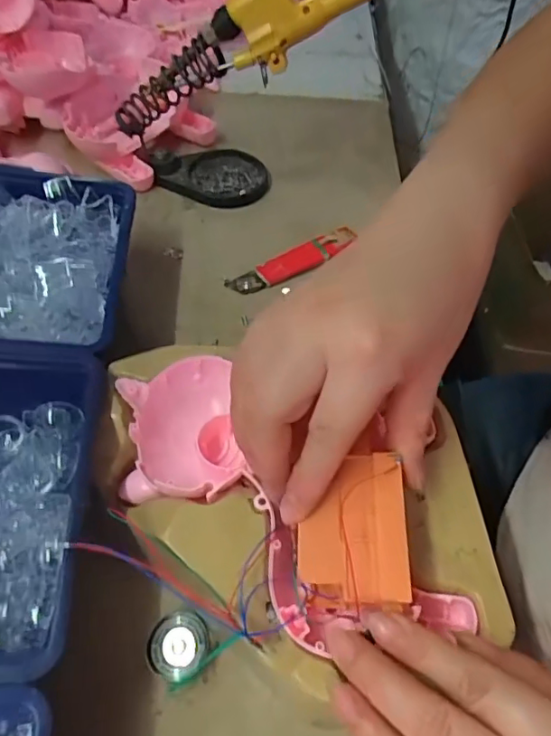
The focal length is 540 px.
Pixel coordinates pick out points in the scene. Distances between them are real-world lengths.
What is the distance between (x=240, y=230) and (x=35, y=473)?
0.792 ft

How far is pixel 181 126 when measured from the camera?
1.530 ft

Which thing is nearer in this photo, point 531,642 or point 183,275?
point 531,642

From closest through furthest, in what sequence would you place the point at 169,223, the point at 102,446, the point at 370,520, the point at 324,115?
1. the point at 370,520
2. the point at 102,446
3. the point at 169,223
4. the point at 324,115

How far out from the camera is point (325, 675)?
0.20 m

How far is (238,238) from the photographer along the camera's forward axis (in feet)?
1.38

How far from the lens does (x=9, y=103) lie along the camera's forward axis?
442 millimetres

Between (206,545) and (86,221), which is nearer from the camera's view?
(206,545)

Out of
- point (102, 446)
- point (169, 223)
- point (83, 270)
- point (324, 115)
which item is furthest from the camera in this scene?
point (324, 115)

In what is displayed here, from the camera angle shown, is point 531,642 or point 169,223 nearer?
point 531,642

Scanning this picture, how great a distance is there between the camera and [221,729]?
228 mm

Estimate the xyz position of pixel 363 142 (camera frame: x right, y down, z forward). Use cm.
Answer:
(7.8, -19.9, 48.1)

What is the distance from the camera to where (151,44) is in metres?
0.51

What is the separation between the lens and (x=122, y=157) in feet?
1.42

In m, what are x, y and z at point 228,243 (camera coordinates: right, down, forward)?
(-0.036, -0.095, 0.417)

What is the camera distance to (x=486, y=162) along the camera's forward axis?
10.70 inches

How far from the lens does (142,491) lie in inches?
10.12

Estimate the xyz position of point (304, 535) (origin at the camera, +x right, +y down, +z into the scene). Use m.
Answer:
(0.012, 0.067, 0.218)

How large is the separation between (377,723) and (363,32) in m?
0.64

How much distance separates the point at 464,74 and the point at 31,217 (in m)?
0.67

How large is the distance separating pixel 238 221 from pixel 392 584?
309 mm

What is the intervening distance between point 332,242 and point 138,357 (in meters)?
0.19

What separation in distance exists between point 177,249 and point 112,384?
16.5 centimetres
